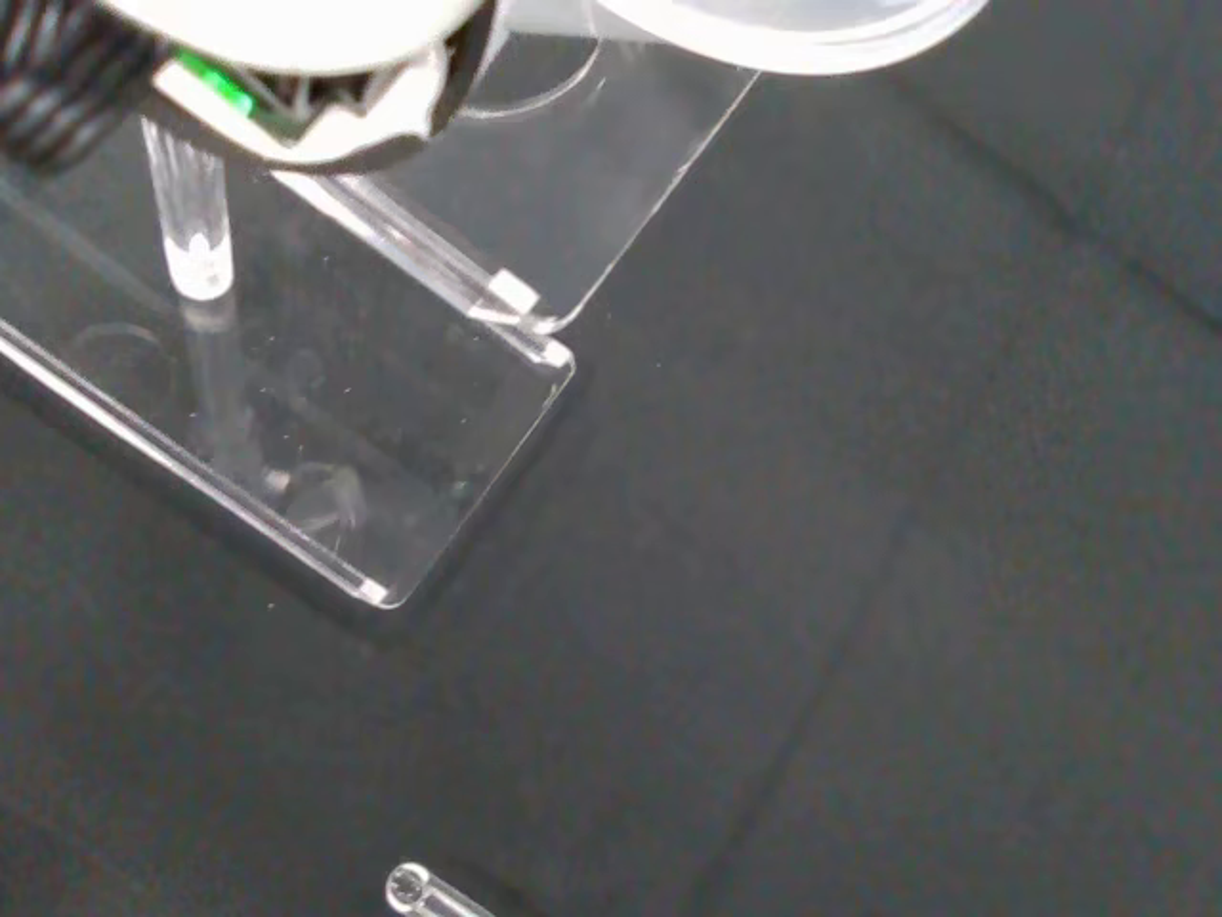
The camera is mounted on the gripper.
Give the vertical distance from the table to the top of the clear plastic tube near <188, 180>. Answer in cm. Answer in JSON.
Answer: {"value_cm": 7.9}
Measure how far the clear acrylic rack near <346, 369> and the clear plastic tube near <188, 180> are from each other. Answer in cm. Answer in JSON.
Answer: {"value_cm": 8.0}
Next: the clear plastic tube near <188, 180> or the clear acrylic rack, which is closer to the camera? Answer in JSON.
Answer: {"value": "clear plastic tube"}
